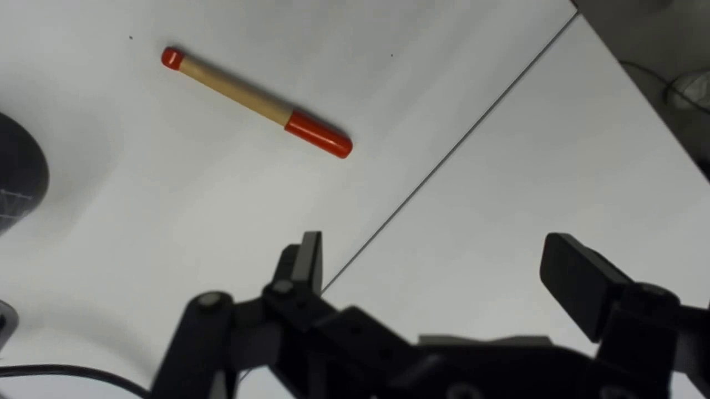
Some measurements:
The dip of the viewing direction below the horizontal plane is 65°.
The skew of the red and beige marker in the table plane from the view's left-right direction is 30°.
